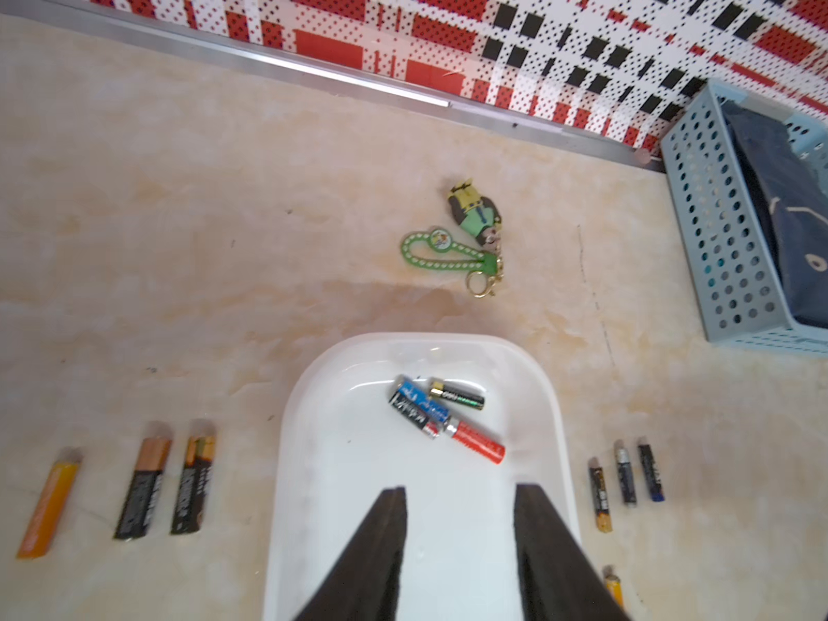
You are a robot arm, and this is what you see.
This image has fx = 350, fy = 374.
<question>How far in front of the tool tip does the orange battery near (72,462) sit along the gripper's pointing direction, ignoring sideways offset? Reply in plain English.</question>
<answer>The axial distance from the jaws to the orange battery near (72,462) is 77 mm.</answer>
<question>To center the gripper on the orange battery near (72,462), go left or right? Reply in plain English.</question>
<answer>With respect to the fingers, the orange battery near (72,462) is located on the left.</answer>
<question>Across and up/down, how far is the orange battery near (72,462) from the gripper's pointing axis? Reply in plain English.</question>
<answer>To line the gripper up with the orange battery near (72,462) in its own frame, it should move 220 mm to the left and 75 mm down.</answer>
